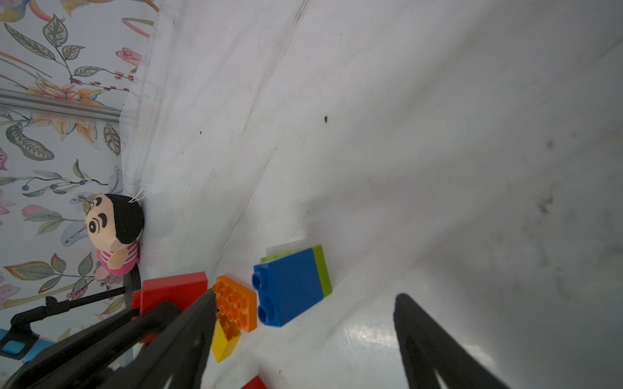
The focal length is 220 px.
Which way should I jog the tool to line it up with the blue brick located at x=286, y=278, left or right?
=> Should be left.
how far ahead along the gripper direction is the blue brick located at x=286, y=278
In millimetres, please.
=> About 25 mm along the axis.
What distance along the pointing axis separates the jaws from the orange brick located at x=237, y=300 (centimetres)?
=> 8.0 cm more.
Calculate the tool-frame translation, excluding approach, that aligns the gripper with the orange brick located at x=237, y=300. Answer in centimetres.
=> You'd move 6.7 cm to the left and 10.0 cm down.
